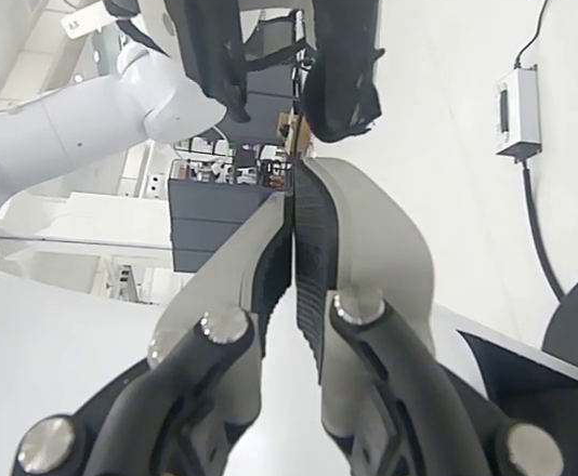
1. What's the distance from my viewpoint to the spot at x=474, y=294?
approx. 171.4 cm
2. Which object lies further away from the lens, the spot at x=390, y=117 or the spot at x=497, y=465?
the spot at x=390, y=117
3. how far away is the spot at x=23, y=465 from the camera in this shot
approx. 7.2 cm
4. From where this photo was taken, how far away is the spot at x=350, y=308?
approx. 8.7 cm
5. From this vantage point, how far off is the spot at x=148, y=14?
approx. 15.2 cm
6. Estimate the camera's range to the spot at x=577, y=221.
approx. 123.7 cm
